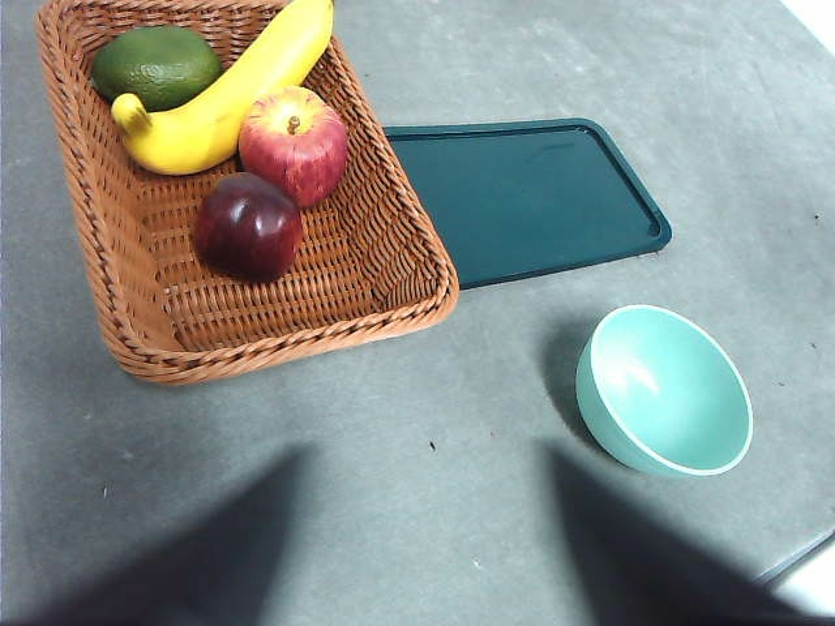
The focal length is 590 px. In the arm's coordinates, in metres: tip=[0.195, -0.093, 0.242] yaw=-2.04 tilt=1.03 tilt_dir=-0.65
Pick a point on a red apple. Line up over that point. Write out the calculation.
Red apple: pixel (294, 145)
Where the gripper would land: below the image
Gap right in the image ≈ -0.048 m
Gap up in the image ≈ 0.254 m
Image right, in the arm's axes = (cos(yaw), sin(yaw)) = (cos(-2.04), sin(-2.04)) = (-0.452, -0.892)
Image up, in the arm's axes = (-sin(yaw), cos(yaw)) = (0.892, -0.452)
Move = gap right * image right + gap up * image up = -0.048 * (-0.452, -0.892) + 0.254 * (0.892, -0.452) = (0.248, -0.072) m
Target = tip + move = (0.195, -0.093) + (0.248, -0.072) = (0.443, -0.165) m
Length of the move = sqrt(0.248^2 + (-0.072)^2) = 0.258 m
Lined up already (within 0.02 m)? 0.258 >= 0.02, so no
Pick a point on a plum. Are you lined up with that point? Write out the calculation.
Plum: pixel (249, 226)
Where the gripper would land: below the image
Gap right in the image ≈ -0.064 m
Gap up in the image ≈ 0.191 m
Image right, in the arm's axes = (cos(yaw), sin(yaw)) = (cos(-2.04), sin(-2.04)) = (-0.452, -0.892)
Image up, in the arm's axes = (-sin(yaw), cos(yaw)) = (0.892, -0.452)
Move = gap right * image right + gap up * image up = -0.064 * (-0.452, -0.892) + 0.191 * (0.892, -0.452) = (0.199, -0.029) m
Target = tip + move = (0.195, -0.093) + (0.199, -0.029) = (0.394, -0.122) m
Length of the move = sqrt(0.199^2 + (-0.029)^2) = 0.201 m
Lined up (within 0.02 m)? 0.201 >= 0.02, so no
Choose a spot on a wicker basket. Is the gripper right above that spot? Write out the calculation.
Wicker basket: pixel (393, 215)
Where the gripper would land: below the image
Gap right in the image ≈ 0.021 m
Gap up in the image ≈ 0.241 m
Image right, in the arm's axes = (cos(yaw), sin(yaw)) = (cos(-2.04), sin(-2.04)) = (-0.452, -0.892)
Image up, in the arm's axes = (-sin(yaw), cos(yaw)) = (0.892, -0.452)
Move = gap right * image right + gap up * image up = 0.021 * (-0.452, -0.892) + 0.241 * (0.892, -0.452) = (0.205, -0.128) m
Target = tip + move = (0.195, -0.093) + (0.205, -0.128) = (0.400, -0.221) m
Length of the move = sqrt(0.205^2 + (-0.128)^2) = 0.242 m
Lined up (within 0.02 m)? 0.242 >= 0.02, so no
